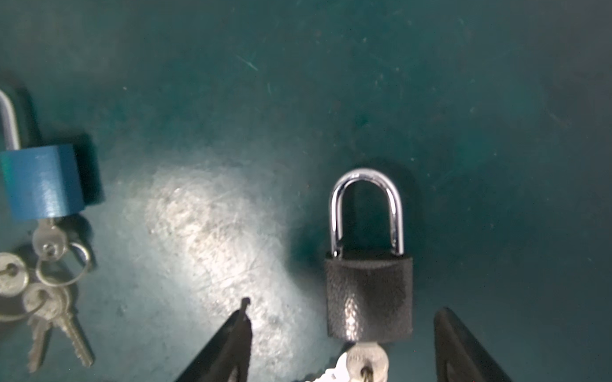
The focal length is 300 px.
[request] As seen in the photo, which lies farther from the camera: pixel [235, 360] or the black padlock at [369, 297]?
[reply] black padlock at [369, 297]
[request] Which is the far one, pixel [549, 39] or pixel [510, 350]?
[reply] pixel [510, 350]
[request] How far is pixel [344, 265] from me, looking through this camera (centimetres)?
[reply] 11
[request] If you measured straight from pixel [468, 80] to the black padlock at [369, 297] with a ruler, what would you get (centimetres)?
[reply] 8
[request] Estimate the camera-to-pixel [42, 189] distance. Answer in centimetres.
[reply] 12
